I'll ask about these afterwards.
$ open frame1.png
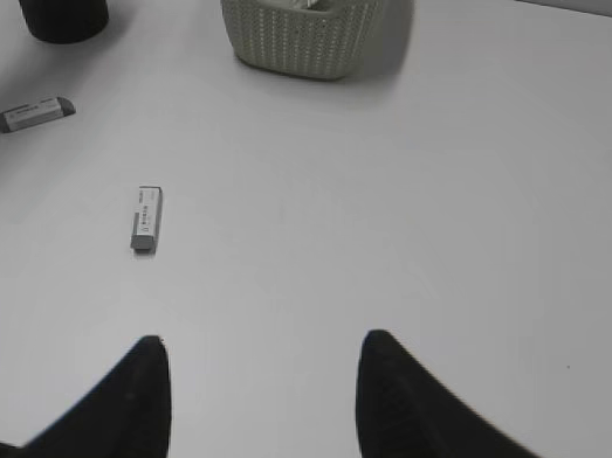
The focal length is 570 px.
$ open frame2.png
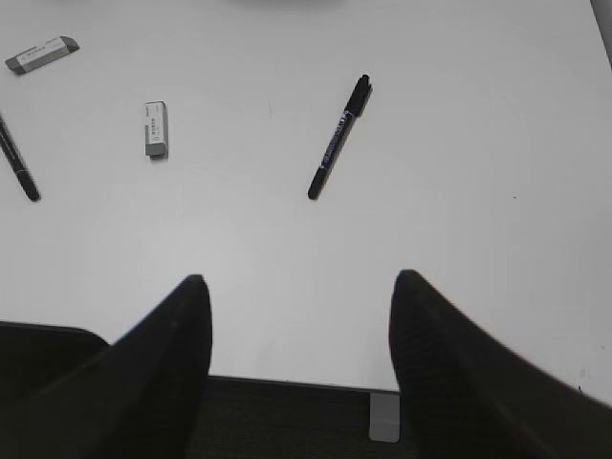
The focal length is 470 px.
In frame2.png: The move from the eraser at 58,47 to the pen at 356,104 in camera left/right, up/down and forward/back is 11 inches right, 2 inches down and 1 inch back.
